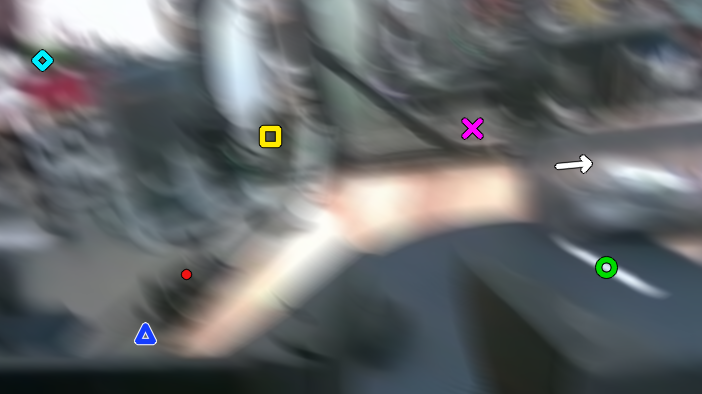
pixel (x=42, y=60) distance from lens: 12ft
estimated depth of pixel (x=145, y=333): 7ft
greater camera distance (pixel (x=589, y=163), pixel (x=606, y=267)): Pixel (x=589, y=163)
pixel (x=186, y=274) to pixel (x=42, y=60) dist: 14ft
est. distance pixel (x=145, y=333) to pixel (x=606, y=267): 7ft
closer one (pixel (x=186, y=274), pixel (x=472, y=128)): Pixel (x=186, y=274)
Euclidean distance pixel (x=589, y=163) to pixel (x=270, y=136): 14ft
